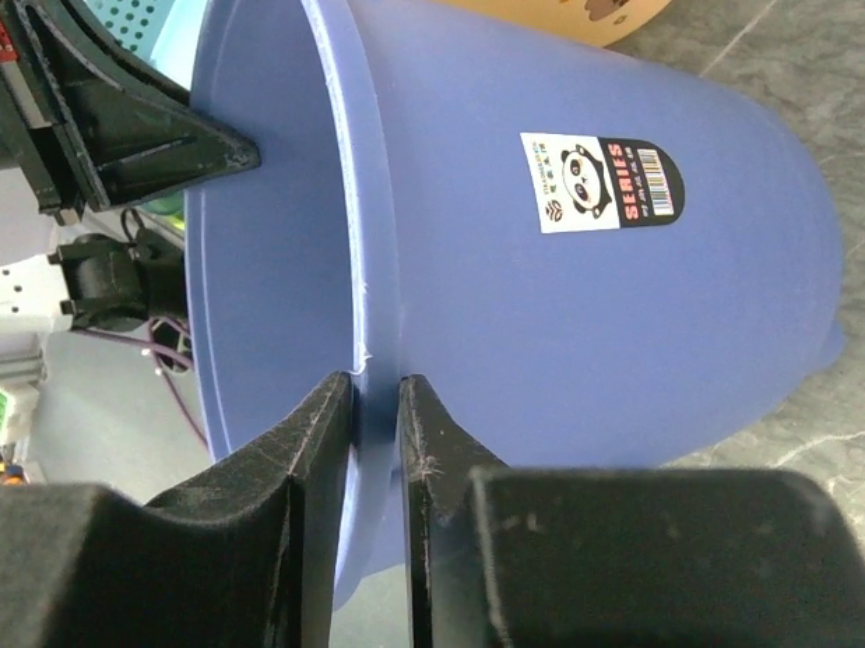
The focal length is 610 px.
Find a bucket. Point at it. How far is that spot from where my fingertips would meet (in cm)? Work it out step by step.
Where the fingertips would meet: at (376, 386), depth ≈ 14.9 cm
Bucket: at (526, 222), depth ≈ 16.9 cm
Ahead = object depth - fingertip depth = 16.9 - 14.9 = 2.0 cm
Right of the fingertips ≈ 4.1 cm
Down from the fingertips ≈ -4.3 cm
Distance = √(ahead² + right² + down²) = √(2.0² + 4.1² + (-4.3)²) = 6.3 cm
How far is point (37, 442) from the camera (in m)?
0.90
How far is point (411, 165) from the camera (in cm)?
15.2
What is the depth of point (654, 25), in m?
0.41
